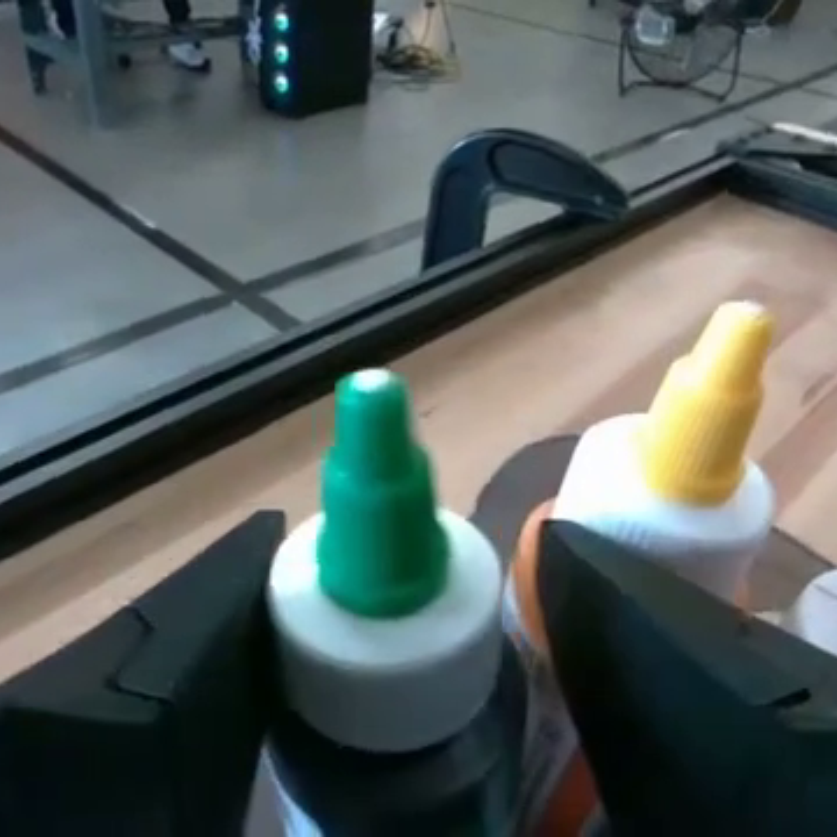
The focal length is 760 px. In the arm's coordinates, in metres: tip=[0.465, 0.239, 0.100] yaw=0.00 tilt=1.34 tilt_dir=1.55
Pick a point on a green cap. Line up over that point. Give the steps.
Green cap: pixel (382, 538)
Where the gripper would land: below the image
Offset right in the image ~ -0.009 m
Offset up in the image ~ -0.023 m, ignoring height (the point only appears above the landing spot because of the viewpoint)
Image right, in the arm's axes = (cos(yaw), sin(yaw)) = (cos(0.00), sin(0.00)) = (1.000, 0.000)
Image up, in the arm's axes = (-sin(yaw), cos(yaw)) = (0.000, 1.000)
Move = offset right * image right + offset up * image up = -0.009 * (1.000, 0.000) + (-0.023) * (0.000, 1.000) = (-0.009, -0.023) m
Target = tip + move = (0.465, 0.239) + (-0.009, -0.023) = (0.456, 0.216) m
Distance to move = sqrt((-0.009)**2 + (-0.023)**2) = 0.025 m
Lined up already (within 0.02 m)? 0.025 >= 0.02, so no
